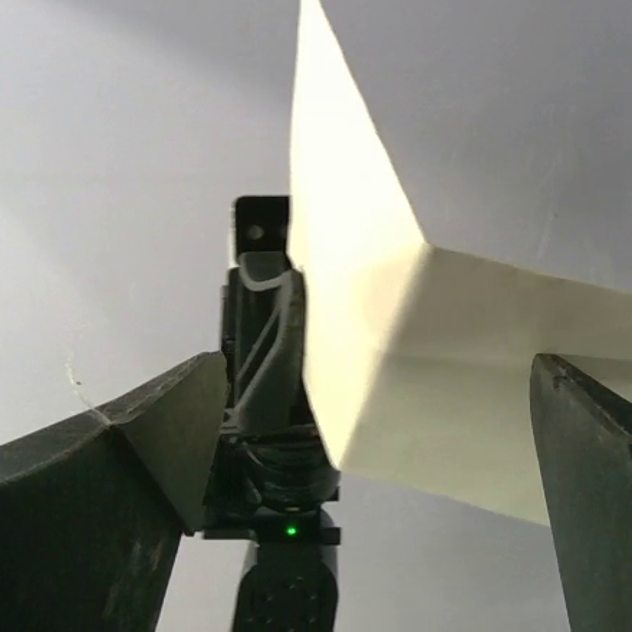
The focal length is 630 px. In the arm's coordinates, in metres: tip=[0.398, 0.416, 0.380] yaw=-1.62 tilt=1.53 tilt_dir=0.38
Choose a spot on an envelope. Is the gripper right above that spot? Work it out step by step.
Envelope: pixel (433, 319)
Going straight down, the gripper lands at: (446, 367)
Gap right in the picture ~ 0.014 m (measured in the arm's xy plane; from this camera angle, the point appears left of the landing spot)
Gap up in the picture ~ 0.009 m
Picture right, in the arm's axes = (cos(yaw), sin(yaw)) = (cos(-1.62), sin(-1.62)) = (-0.049, -0.999)
Picture up, in the arm's axes = (-sin(yaw), cos(yaw)) = (0.999, -0.049)
Move = gap right * picture right + gap up * picture up = 0.014 * (-0.049, -0.999) + 0.009 * (0.999, -0.049) = (0.008, -0.014) m
New position = tip + move = (0.398, 0.416) + (0.008, -0.014) = (0.406, 0.402) m
Distance to move = sqrt(0.008**2 + (-0.014)**2) = 0.016 m
Lined up (within 0.02 m)? 0.016 < 0.02, so yes
